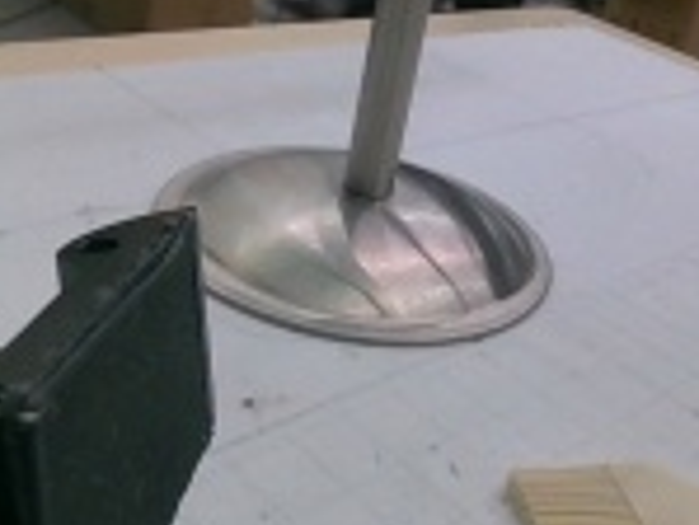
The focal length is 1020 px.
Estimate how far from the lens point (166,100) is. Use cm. 47.3
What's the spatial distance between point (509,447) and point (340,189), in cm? 13.6
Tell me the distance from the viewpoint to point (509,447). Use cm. 28.8
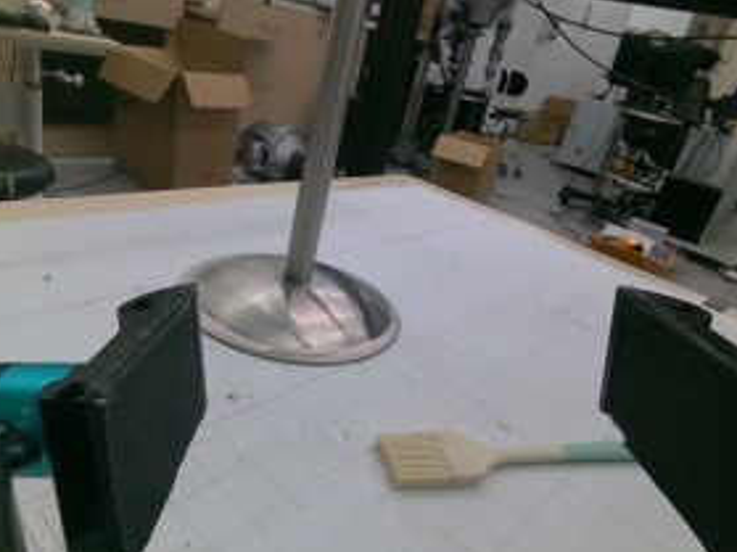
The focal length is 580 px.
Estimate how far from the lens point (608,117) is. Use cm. 381.0
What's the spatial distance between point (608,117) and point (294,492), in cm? 407.2
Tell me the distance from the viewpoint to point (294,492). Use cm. 23.4
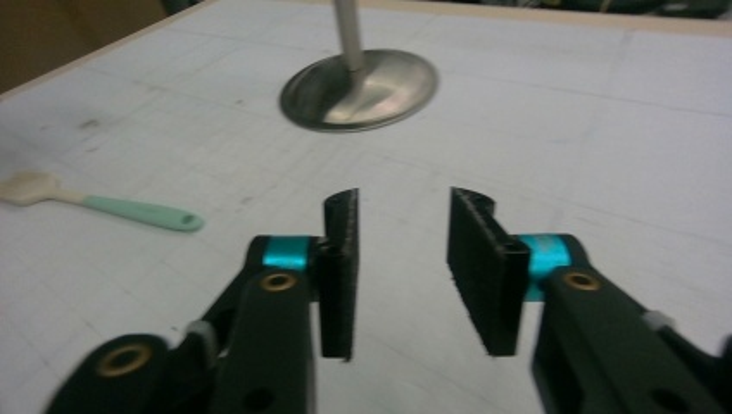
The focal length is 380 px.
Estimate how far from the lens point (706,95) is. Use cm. 27.0
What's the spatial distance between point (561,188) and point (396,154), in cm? 11.0
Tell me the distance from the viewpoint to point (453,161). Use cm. 25.8
